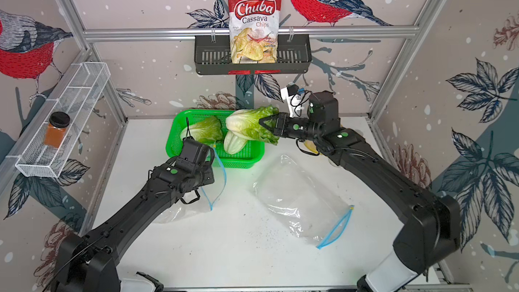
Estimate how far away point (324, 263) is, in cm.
83.1
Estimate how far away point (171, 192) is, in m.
0.552
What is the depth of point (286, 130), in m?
0.710
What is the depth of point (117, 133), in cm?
124.7
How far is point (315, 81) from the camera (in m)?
1.171
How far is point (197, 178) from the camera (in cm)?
68.7
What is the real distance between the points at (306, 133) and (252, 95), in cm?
56.1
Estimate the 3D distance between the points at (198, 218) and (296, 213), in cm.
32.9
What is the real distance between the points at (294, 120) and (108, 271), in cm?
52.7
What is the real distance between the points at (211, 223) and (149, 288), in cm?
30.5
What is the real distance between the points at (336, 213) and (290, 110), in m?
0.435
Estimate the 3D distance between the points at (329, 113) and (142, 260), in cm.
71.8
